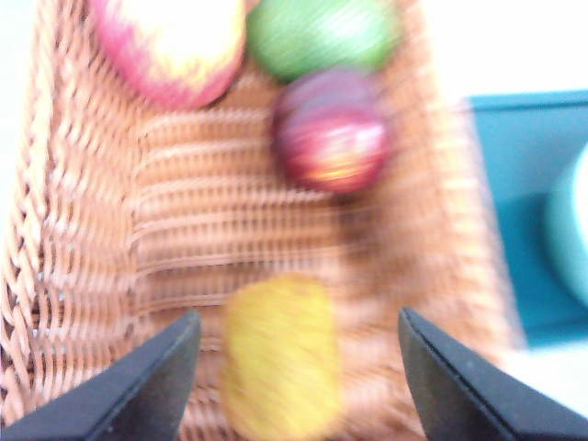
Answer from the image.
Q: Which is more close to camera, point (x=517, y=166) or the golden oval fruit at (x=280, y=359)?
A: golden oval fruit at (x=280, y=359)
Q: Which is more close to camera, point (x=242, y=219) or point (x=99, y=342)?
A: point (x=99, y=342)
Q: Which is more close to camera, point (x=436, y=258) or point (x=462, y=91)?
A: point (x=436, y=258)
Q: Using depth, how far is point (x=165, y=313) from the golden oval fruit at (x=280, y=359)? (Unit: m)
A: 0.076
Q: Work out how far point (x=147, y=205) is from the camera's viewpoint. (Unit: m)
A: 0.225
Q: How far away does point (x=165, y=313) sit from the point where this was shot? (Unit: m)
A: 0.211
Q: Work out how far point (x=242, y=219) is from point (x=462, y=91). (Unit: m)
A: 0.170
